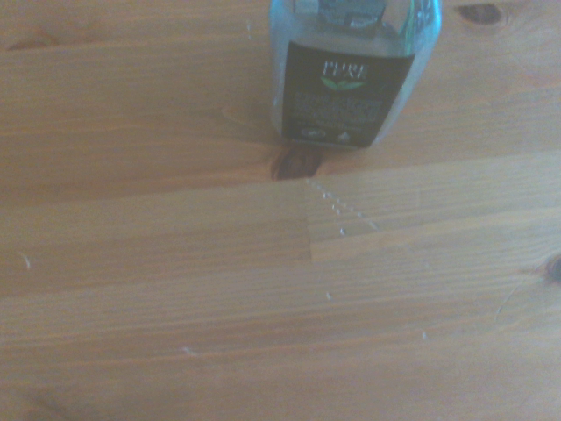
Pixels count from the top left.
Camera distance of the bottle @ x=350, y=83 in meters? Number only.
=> 0.229
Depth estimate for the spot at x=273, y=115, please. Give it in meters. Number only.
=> 0.278
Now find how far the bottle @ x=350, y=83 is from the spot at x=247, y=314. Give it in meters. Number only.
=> 0.132
